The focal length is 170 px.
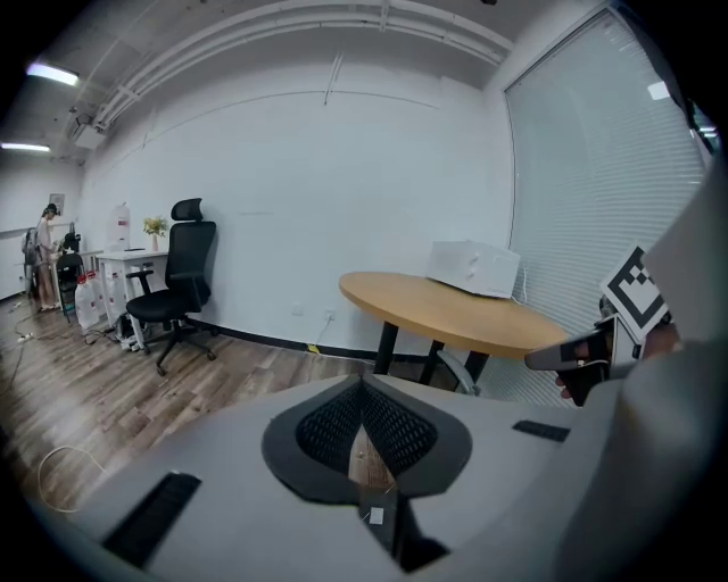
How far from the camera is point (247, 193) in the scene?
1.052 meters

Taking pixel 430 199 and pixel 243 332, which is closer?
pixel 430 199

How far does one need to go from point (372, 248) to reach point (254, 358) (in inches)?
48.53

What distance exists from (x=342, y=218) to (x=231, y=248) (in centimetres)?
92.2

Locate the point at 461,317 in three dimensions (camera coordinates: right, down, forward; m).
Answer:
(0.254, 0.062, 0.403)

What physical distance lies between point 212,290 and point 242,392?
963 mm

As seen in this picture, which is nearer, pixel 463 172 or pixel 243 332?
pixel 463 172

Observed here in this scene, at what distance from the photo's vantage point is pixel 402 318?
35.9 cm

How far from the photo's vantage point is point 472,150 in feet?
3.276

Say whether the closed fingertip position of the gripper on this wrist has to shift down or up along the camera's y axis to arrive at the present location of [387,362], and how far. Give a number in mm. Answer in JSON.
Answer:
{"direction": "down", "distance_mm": 297}

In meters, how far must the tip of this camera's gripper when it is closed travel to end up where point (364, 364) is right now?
1.318

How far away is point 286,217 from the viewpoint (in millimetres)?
1115

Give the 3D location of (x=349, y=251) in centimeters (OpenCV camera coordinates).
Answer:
(-8.9, -29.7, 119.5)

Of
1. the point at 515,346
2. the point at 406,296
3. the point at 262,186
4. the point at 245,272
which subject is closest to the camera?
the point at 515,346

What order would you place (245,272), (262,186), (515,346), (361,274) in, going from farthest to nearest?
(245,272) → (262,186) → (361,274) → (515,346)

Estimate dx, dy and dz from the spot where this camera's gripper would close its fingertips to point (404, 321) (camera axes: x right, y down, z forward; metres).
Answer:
(0.081, 0.005, 0.245)

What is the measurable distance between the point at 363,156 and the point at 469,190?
841 millimetres

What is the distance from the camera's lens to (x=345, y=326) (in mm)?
1335

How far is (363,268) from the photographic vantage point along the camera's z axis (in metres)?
1.229

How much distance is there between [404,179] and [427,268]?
0.669 metres

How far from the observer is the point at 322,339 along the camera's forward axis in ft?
4.462

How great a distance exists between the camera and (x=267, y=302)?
50.12 inches

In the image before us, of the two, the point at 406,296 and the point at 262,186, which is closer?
the point at 406,296

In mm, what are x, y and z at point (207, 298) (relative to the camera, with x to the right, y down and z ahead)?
(-1244, 39, 1107)

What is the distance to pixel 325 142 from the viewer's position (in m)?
0.984

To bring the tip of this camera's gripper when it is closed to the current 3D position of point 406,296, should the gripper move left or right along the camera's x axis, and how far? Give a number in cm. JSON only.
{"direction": "right", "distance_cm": 14.1}

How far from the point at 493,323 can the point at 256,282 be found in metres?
1.459
